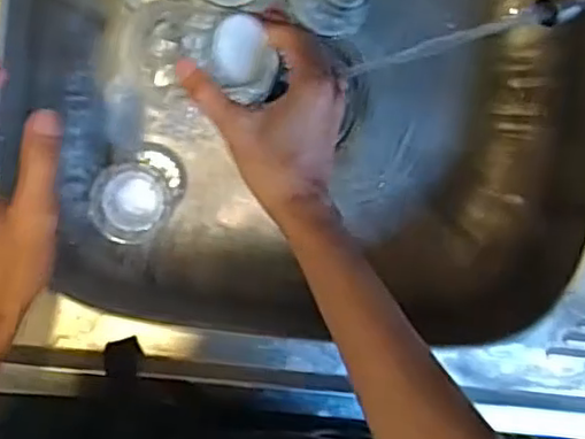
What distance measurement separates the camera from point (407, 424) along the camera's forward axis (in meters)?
0.410

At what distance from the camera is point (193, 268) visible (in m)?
0.668

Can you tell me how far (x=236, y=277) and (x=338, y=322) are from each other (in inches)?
9.51

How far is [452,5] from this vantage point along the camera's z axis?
65.0cm

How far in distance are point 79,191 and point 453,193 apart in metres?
0.339

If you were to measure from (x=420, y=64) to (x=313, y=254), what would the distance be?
0.289 metres

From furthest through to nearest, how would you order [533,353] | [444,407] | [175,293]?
1. [175,293]
2. [533,353]
3. [444,407]

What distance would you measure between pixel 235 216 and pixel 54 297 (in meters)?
0.189

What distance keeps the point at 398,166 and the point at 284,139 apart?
0.817 feet

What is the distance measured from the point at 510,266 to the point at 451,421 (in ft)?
0.927

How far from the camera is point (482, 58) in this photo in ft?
2.230

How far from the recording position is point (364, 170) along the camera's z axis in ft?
2.236

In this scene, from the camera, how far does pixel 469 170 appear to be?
2.245ft

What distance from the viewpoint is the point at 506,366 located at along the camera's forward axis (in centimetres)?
59.2

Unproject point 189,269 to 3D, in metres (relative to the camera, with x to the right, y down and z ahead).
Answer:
(-0.094, 0.045, 0.667)

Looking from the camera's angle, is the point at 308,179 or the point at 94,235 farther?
the point at 94,235

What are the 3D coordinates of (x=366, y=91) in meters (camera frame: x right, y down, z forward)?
(0.067, -0.118, 0.671)

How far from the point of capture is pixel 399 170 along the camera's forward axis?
2.254ft

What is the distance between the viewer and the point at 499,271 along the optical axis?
2.164ft

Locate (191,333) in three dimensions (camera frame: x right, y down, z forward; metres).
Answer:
(-0.078, 0.087, 0.568)

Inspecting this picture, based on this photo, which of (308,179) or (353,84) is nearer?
(308,179)

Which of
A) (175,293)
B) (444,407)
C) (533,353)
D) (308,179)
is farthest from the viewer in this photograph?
(175,293)

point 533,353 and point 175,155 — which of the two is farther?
point 175,155
